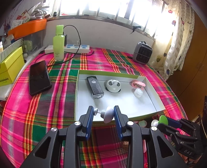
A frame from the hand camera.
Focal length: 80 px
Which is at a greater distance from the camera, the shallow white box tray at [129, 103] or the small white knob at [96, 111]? shallow white box tray
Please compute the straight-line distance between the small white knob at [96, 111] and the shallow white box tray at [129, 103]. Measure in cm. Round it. 12
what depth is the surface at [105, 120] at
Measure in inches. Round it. 4
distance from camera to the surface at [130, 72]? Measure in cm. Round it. 33
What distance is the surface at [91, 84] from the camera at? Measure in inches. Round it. 8
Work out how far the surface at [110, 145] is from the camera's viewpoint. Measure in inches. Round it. 5
